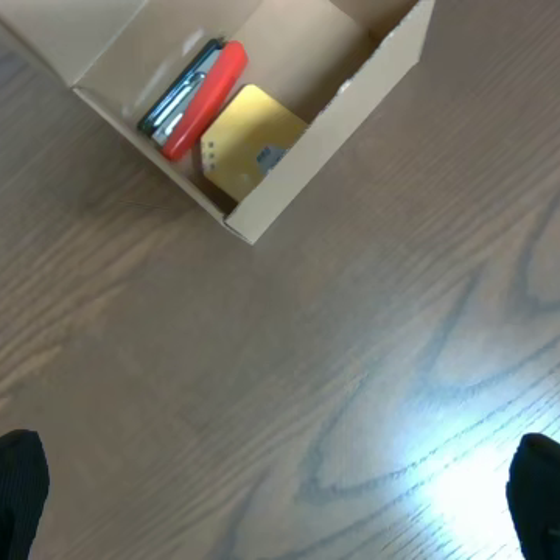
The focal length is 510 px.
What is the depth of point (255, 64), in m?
0.406
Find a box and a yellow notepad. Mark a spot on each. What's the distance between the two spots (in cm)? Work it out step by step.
Box: at (333, 49), depth ≈ 39.8 cm
Yellow notepad: at (257, 129), depth ≈ 38.9 cm
Difference across the image ≈ 9.0 cm
Depth difference = 39.8 − 38.9 = 0.9 cm
Distance = √(difference across the image² + depth difference²) = √(9.0² + 0.9²) = 9.0 cm
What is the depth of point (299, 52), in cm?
40.2
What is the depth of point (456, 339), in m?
0.371
